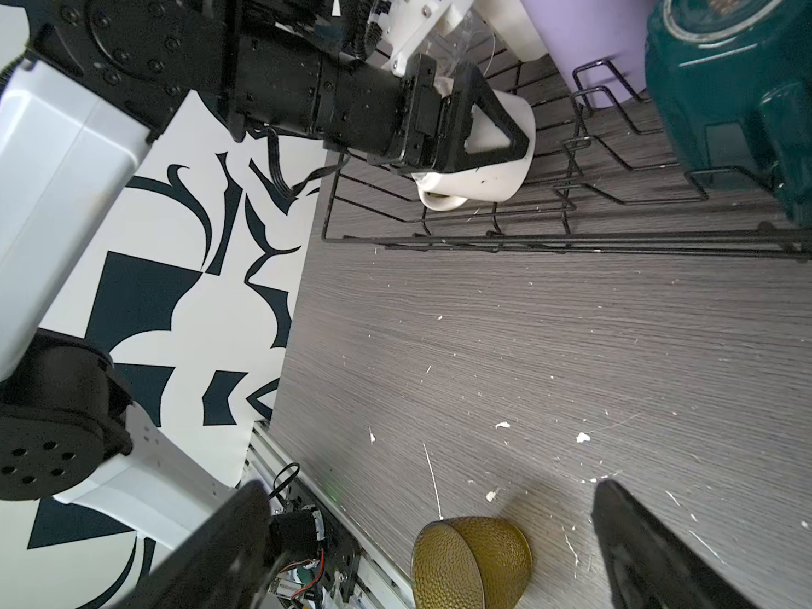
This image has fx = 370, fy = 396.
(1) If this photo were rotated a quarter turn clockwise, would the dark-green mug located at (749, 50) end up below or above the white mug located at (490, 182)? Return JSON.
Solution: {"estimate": "below"}
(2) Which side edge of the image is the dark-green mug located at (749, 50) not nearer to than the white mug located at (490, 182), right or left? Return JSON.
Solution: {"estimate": "left"}
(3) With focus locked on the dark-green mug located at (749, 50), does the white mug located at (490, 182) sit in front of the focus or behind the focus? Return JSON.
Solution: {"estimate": "behind the focus"}
